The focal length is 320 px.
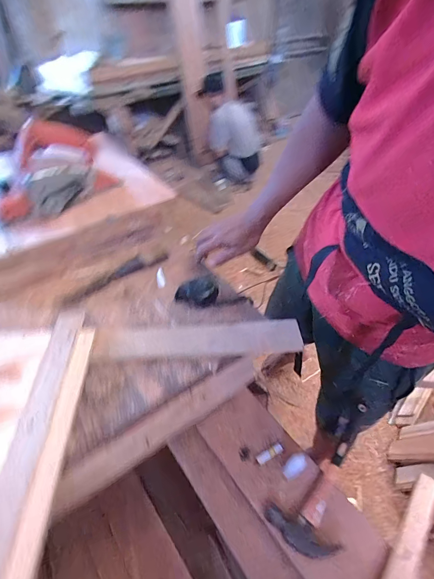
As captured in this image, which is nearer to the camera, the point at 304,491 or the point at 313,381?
the point at 304,491

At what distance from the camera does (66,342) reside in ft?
1.680

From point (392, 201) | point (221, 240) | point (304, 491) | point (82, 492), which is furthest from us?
point (221, 240)

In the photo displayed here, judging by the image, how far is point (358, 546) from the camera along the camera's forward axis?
0.449 metres

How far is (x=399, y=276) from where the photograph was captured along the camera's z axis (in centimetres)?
33.6

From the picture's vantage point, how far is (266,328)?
0.534 meters

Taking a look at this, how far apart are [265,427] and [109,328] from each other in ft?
1.089

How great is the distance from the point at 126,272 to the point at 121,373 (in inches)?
9.64

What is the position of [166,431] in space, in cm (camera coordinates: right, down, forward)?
(-8.1, 22.9, 51.1)

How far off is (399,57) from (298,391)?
1389mm

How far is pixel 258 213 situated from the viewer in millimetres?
588

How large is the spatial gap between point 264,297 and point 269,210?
144.3cm

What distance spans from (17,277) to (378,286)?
2.083ft

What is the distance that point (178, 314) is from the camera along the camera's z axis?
1.883 feet

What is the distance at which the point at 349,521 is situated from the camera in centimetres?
46.8

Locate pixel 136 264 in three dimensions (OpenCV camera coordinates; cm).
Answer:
(-16.9, -5.3, 66.9)

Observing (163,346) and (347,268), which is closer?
(347,268)

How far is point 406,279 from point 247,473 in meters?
0.404

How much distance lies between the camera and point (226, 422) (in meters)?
0.598

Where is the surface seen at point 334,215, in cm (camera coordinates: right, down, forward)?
(17.5, -11.0, 47.5)

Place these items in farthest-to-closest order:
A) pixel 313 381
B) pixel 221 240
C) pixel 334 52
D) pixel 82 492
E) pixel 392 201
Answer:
pixel 313 381 → pixel 221 240 → pixel 82 492 → pixel 334 52 → pixel 392 201

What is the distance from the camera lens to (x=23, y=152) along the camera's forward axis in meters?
0.631

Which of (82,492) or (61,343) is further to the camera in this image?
(61,343)
